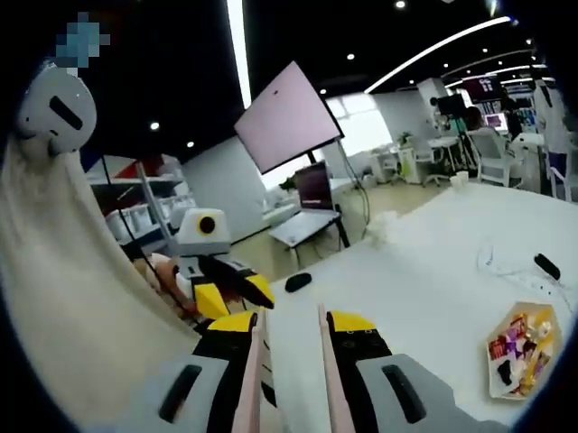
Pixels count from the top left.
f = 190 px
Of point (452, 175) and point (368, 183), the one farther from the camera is point (368, 183).
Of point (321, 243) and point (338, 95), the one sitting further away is point (338, 95).
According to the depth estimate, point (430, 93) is 374 cm from the camera.
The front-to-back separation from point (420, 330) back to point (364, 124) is 439 cm.
